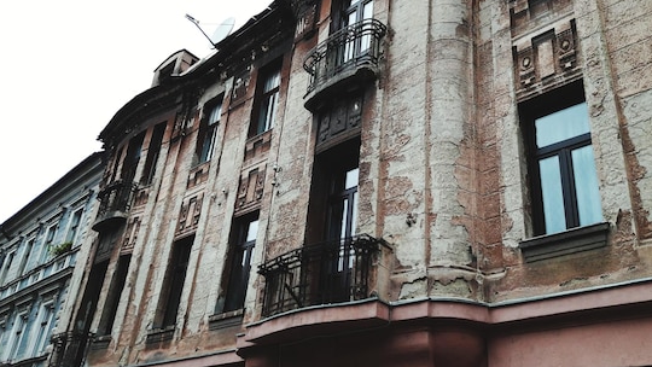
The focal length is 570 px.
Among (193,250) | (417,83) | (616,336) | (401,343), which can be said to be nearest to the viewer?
(616,336)

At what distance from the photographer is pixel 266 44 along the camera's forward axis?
14.3 meters

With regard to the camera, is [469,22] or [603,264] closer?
[603,264]

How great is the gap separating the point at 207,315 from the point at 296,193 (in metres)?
3.20

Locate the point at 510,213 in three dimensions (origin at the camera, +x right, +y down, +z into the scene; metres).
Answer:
(2.43, 0.39, 7.61)

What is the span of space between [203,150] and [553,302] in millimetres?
10735

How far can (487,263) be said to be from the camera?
7.58 m

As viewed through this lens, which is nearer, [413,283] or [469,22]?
[413,283]

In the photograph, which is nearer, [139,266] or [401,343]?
[401,343]

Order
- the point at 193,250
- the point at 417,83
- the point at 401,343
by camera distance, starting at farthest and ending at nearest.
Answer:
the point at 193,250 → the point at 417,83 → the point at 401,343

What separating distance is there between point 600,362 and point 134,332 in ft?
33.1

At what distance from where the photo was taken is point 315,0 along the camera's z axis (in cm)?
1264

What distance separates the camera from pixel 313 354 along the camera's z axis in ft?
27.4

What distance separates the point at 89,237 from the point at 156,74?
5.99m

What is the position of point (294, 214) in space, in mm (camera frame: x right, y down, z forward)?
(-563, 539, 10093)

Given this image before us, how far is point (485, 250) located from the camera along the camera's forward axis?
7671 millimetres

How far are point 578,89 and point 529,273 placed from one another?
8.66ft

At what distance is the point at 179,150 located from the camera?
15.8 m

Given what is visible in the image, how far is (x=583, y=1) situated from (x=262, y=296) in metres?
6.67

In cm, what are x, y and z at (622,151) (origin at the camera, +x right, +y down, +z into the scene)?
(348, -38, 677)

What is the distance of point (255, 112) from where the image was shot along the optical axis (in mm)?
13853

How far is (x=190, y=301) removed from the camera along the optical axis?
11986 millimetres

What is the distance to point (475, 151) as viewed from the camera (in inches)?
328
